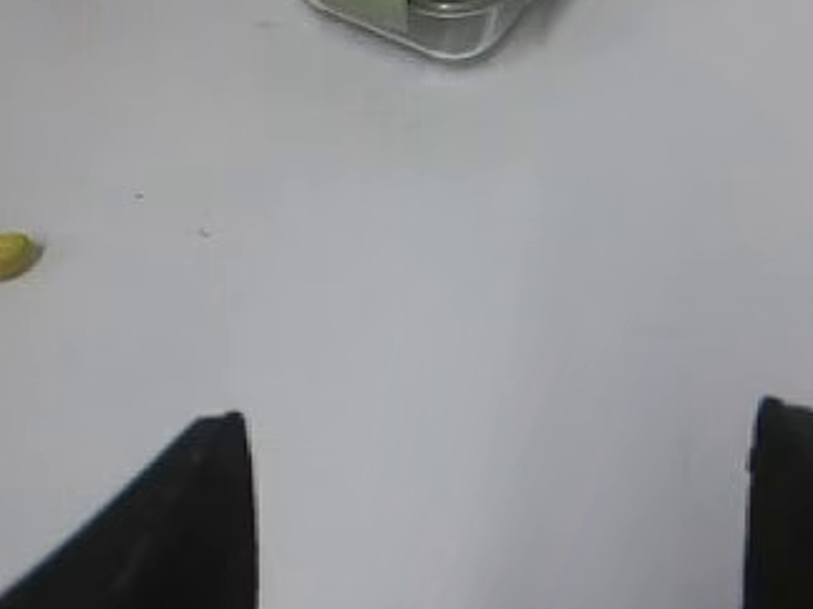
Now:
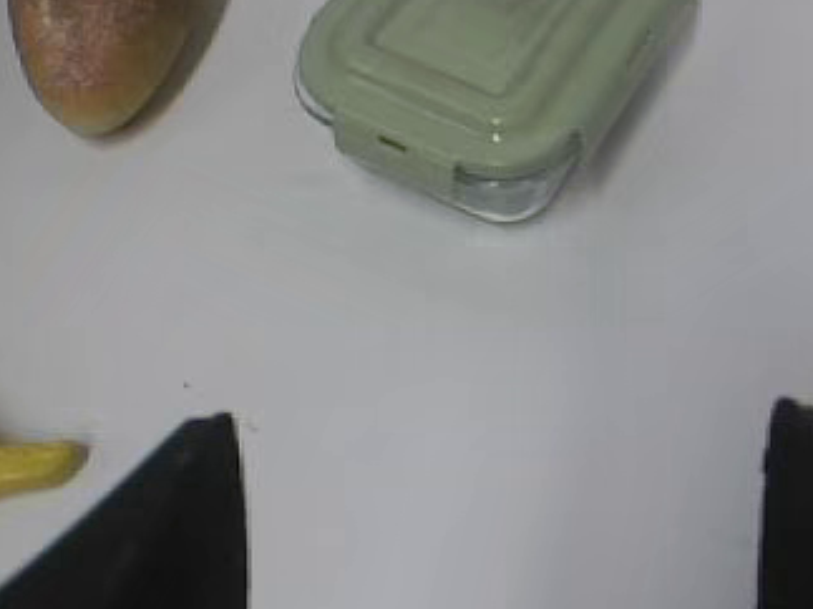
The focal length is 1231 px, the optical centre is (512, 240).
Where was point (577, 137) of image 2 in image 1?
out of view
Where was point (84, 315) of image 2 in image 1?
[42, 134]
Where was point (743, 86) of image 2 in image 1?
out of view
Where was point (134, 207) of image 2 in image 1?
[94, 42]
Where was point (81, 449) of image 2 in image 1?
[36, 246]
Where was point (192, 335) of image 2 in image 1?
[148, 154]
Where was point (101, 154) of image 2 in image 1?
out of view
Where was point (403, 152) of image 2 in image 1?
out of view
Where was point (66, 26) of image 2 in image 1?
out of view
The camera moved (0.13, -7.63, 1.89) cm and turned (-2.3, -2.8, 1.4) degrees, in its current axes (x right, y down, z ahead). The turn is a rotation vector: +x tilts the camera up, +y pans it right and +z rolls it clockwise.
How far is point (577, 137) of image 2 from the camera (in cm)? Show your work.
Same point in image 1: out of view, so can't triangulate
Depth by eye ≈ 39.4 cm
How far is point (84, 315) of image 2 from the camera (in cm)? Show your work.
Same point in image 1: (42, 134)
Lens distortion: small
Without the rotation = (42, 134) rotated by (2.3, 2.8, -1.4) degrees = (105, 97)
Parallax in y = 97 - 315 = -218 px
Pixels from centre = 97 - 240 = -143 px
Depth = (focal length · move down - pixels from centre · move ahead) / parallax = (1231 · (-7.63) - (-143) · 1.89) / (-218) = (-9392.53 - (-270.27)) / (-218) = -9122.26 / (-218) = 41.8 cm
